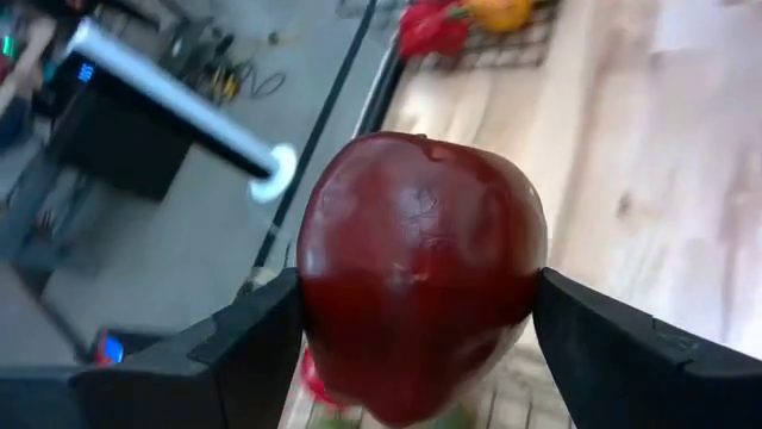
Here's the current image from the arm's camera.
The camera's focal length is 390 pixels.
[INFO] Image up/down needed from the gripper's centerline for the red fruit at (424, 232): up
